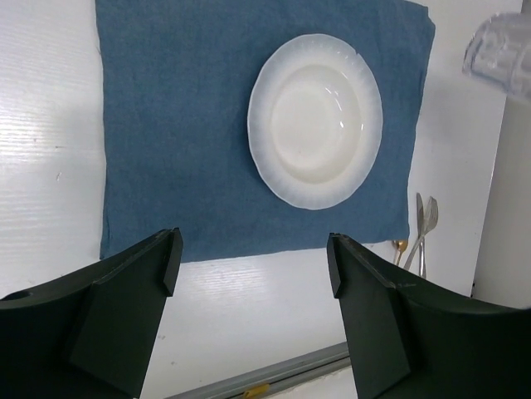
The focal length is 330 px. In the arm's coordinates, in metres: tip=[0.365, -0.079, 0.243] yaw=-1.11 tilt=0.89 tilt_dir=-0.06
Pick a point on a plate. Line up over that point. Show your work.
Plate: at (315, 119)
Going straight down, the gripper lands at: (148, 191)
Error right in the picture ≈ 0.214 m
Error up in the picture ≈ 0.085 m
Picture right, in the arm's axes = (cos(yaw), sin(yaw)) = (cos(-1.11), sin(-1.11)) = (0.445, -0.896)
Picture up, in the arm's axes = (-sin(yaw), cos(yaw)) = (0.896, 0.445)
Move = error right * picture right + error up * picture up = 0.214 * (0.445, -0.896) + 0.085 * (0.896, 0.445) = (0.171, -0.154) m
Goal = tip + move = (0.365, -0.079) + (0.171, -0.154) = (0.536, -0.233) m
Length of the move = sqrt(0.171^2 + (-0.154)^2) = 0.230 m
Already lined up (within 0.02 m)? 0.230 >= 0.02, so no
